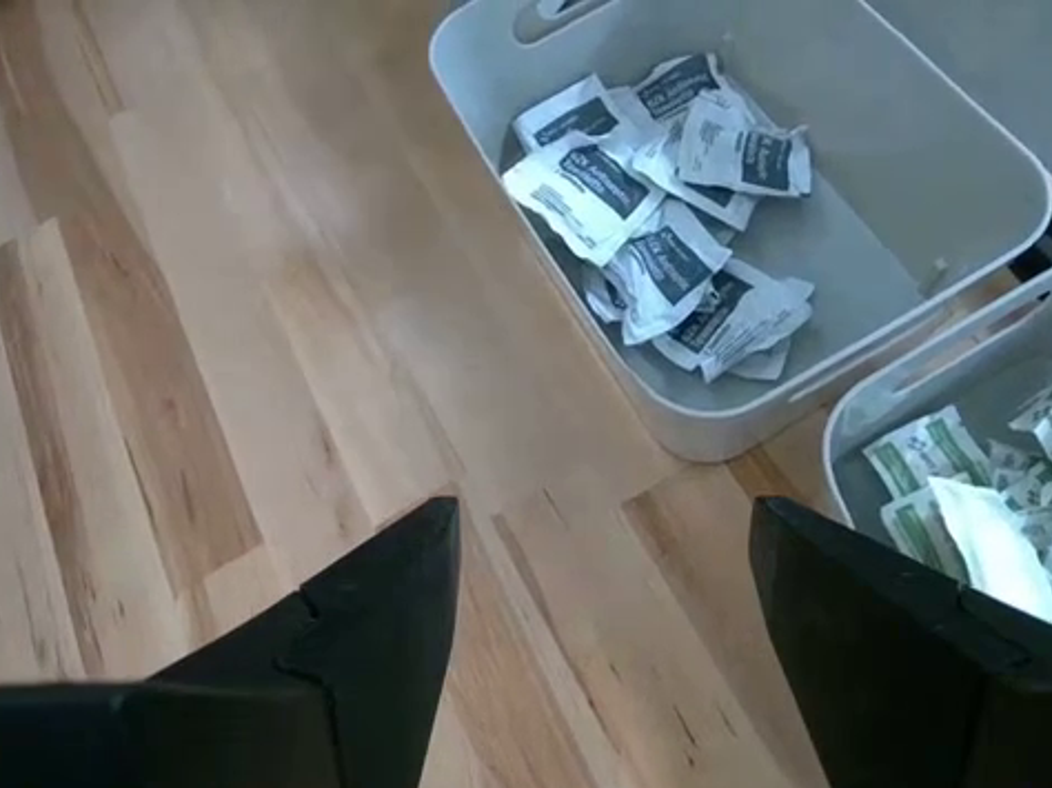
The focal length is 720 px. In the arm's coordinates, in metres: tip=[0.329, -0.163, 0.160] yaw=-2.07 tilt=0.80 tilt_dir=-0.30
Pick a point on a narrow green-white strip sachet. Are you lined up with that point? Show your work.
Narrow green-white strip sachet: at (926, 451)
Going straight down, the gripper lands at: (668, 635)
Error right in the image ≈ 0.089 m
Error up in the image ≈ 0.053 m
Image right, in the arm's axes = (cos(yaw), sin(yaw)) = (cos(-2.07), sin(-2.07)) = (-0.479, -0.878)
Image up, in the arm's axes = (-sin(yaw), cos(yaw)) = (0.878, -0.479)
Move = error right × image right + error up × image up = 0.089 × (-0.479, -0.878) + 0.053 × (0.878, -0.479) = (0.004, -0.104) m
New position = tip + move = (0.329, -0.163) + (0.004, -0.104) = (0.333, -0.267) m
Length of the move = √(0.004² + (-0.104)²) = 0.104 m
Lined up (within 0.02 m)? 0.104 ≥ 0.02, so no
